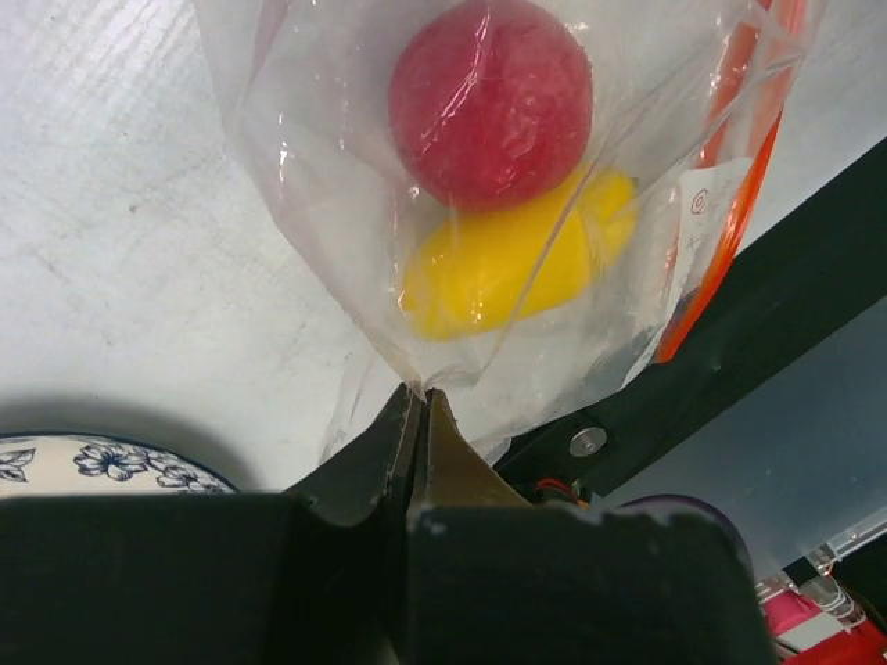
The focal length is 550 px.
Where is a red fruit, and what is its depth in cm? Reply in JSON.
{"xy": [491, 86], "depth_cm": 17.9}
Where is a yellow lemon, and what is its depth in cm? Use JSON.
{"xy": [466, 277], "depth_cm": 23.2}
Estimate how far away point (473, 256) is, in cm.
22.9
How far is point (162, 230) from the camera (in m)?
0.242
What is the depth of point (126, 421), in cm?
30.0
